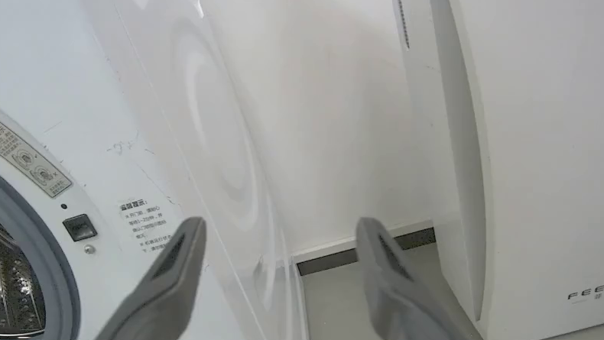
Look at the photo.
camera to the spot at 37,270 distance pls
around 31.7 centimeters
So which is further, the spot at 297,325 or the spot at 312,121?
the spot at 312,121
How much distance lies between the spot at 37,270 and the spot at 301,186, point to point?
around 59.8 centimeters
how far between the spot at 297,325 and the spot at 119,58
around 53.8 centimeters
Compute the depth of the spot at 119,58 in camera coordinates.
around 26.5 centimeters
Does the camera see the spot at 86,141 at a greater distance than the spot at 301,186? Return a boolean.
false
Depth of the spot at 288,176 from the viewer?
around 85.2 centimeters
